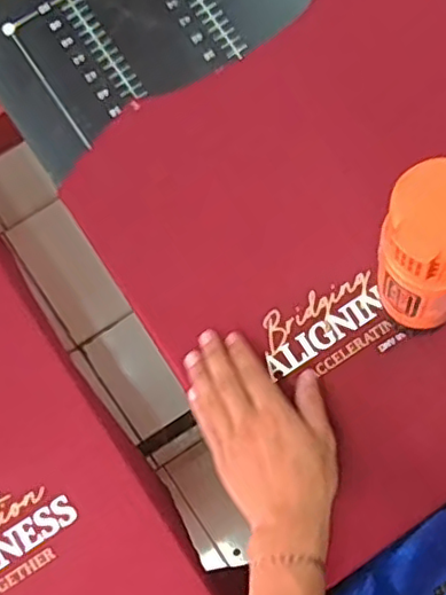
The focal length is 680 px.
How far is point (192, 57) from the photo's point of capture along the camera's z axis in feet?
2.10

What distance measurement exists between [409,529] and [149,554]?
0.718 ft

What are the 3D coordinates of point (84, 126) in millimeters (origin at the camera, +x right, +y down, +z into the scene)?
(-121, -150, 636)

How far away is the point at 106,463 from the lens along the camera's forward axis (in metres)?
0.56

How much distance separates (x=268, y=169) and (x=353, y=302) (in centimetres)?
13.9

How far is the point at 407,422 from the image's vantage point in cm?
56.7

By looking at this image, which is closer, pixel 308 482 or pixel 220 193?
pixel 308 482

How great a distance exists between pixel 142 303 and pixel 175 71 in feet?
0.71

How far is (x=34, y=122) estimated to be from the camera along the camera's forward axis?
64.1cm

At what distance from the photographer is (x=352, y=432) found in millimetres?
569

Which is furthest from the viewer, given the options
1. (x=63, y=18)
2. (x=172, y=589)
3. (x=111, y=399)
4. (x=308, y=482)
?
(x=111, y=399)

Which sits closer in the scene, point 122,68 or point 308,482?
point 308,482

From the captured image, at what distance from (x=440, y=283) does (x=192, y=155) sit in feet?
1.00

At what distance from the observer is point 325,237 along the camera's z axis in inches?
23.26

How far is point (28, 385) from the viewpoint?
0.57 metres

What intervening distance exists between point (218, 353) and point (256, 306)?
63 mm

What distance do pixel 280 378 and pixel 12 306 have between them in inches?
9.16

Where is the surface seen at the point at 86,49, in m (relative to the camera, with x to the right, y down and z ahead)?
(-0.121, -0.223, 0.657)

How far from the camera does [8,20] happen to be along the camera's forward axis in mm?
670

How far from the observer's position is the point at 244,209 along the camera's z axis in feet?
1.98

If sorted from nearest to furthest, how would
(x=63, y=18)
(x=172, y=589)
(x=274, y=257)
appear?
(x=172, y=589), (x=274, y=257), (x=63, y=18)

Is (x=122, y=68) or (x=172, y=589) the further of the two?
(x=122, y=68)

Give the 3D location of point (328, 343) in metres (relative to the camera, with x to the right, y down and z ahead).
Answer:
(0.091, 0.040, 0.572)
